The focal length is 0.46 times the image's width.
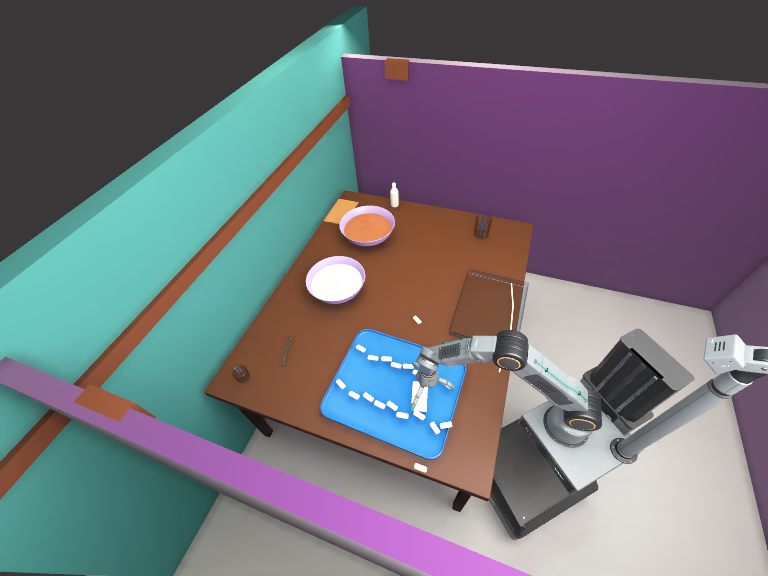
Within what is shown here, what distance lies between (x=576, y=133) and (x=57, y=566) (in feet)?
10.206

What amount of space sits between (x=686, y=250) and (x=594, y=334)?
2.655 feet

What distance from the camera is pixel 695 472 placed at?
82.18 inches

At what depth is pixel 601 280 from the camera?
114.26 inches

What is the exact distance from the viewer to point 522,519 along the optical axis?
5.827 feet

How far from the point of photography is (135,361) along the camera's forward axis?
1392mm

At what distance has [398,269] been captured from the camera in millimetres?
2214

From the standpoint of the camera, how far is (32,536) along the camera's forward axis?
117.8cm

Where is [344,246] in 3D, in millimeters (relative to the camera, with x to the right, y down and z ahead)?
(-257, -270, 2369)

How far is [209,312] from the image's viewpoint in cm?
171.4

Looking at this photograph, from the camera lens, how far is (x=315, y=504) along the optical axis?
0.729 meters

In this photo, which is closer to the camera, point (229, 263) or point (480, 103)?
point (229, 263)

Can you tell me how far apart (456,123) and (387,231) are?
0.834 metres

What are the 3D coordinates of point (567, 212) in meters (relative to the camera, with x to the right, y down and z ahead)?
(1.294, -0.532, 2.563)

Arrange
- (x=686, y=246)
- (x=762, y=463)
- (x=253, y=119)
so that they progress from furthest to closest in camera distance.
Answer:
(x=686, y=246) > (x=762, y=463) > (x=253, y=119)

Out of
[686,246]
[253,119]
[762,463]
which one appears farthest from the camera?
[686,246]

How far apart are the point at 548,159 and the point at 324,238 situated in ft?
5.046

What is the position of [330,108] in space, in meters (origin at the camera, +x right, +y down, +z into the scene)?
(-0.343, -1.150, 2.330)

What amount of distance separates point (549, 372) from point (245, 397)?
1353 mm

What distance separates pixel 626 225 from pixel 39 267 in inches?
119.23

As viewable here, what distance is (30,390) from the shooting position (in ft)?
3.036

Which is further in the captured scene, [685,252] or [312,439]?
[685,252]

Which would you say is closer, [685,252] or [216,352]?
[216,352]
